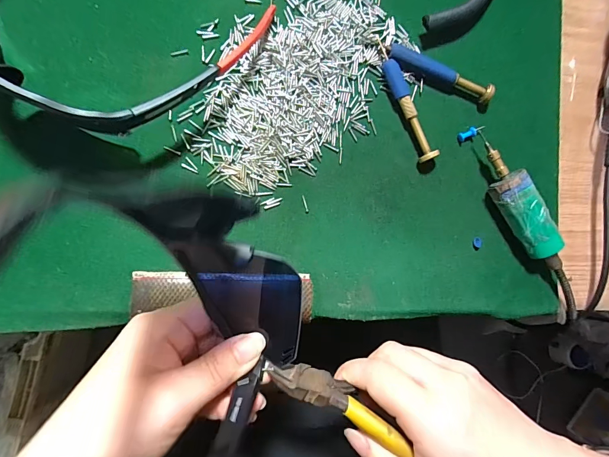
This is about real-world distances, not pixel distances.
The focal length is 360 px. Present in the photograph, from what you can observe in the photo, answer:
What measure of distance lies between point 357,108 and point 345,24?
0.208 ft

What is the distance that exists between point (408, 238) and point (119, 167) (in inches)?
8.26

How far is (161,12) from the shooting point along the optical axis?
10.09 inches

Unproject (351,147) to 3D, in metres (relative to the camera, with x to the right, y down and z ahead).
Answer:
(0.036, -0.060, 0.263)

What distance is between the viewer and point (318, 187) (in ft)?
0.86

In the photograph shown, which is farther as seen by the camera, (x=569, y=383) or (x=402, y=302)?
(x=569, y=383)

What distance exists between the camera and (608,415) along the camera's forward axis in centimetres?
103.4

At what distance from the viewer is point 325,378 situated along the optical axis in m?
0.20

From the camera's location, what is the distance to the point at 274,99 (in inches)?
10.15

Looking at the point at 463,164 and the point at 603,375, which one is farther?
the point at 603,375

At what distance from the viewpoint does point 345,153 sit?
26.3 centimetres

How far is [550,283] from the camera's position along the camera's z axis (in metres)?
0.27

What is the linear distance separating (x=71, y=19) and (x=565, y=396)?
1475mm

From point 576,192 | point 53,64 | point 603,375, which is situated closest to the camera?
point 53,64

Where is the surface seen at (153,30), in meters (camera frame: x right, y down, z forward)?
(-0.104, -0.138, 0.255)

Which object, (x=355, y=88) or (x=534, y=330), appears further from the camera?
(x=534, y=330)

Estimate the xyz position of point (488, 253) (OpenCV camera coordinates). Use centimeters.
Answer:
(14.4, 2.0, 26.8)

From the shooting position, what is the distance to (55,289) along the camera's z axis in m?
0.24

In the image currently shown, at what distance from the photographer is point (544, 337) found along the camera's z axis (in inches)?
42.87

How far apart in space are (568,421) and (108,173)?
4.843 feet

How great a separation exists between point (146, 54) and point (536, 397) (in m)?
1.36

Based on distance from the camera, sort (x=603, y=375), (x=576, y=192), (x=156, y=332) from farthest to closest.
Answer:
(x=603, y=375) → (x=576, y=192) → (x=156, y=332)

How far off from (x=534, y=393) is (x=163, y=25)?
1.34m
